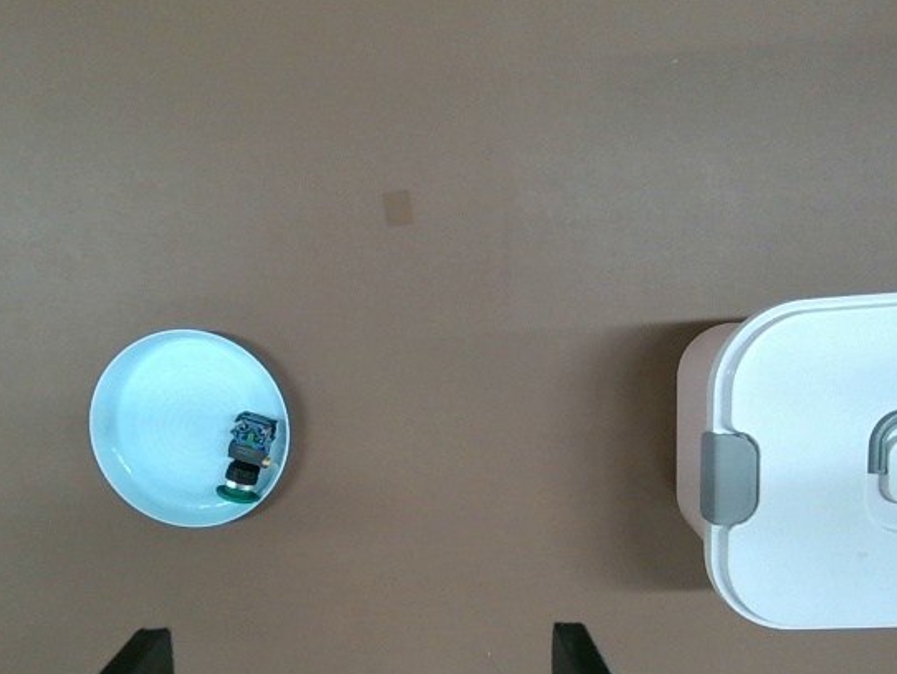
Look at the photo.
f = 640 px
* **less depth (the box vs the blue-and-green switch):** The box.
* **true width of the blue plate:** 7 inches.
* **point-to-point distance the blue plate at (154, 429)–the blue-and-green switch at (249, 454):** 4 inches.
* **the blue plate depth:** 24 inches.
